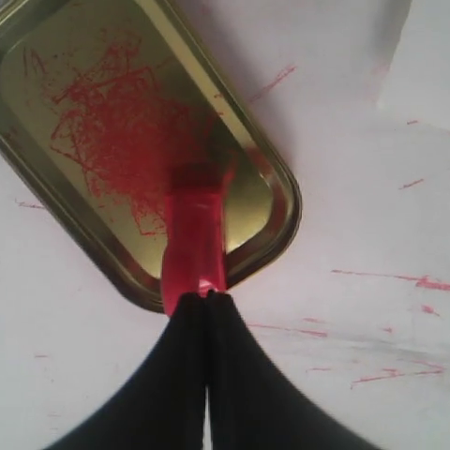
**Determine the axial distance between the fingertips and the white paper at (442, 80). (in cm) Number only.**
7.6

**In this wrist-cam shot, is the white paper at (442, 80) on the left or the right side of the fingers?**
right

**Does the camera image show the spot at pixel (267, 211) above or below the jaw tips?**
above

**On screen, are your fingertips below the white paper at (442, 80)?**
yes

